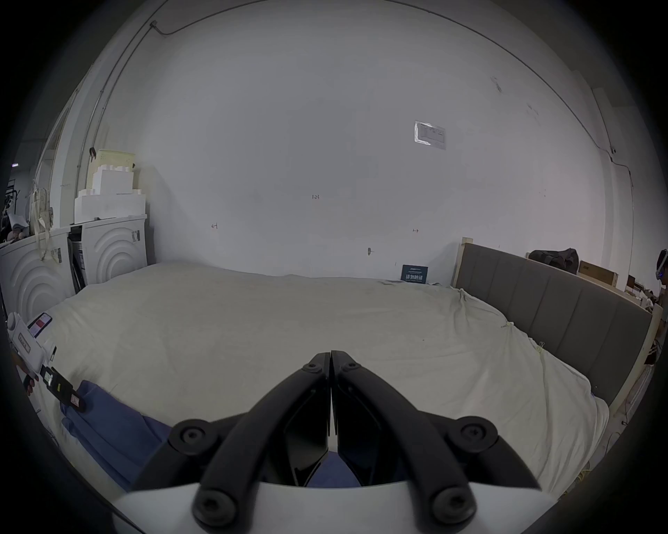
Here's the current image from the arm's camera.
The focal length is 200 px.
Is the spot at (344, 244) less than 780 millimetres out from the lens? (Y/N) N
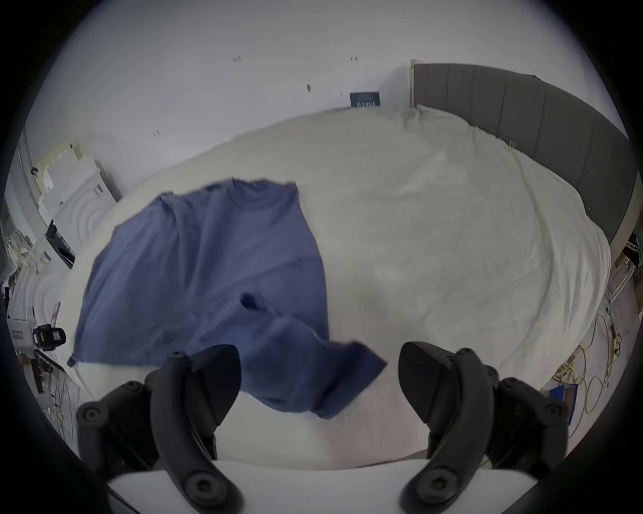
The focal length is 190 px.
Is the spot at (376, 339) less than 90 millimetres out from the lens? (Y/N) N
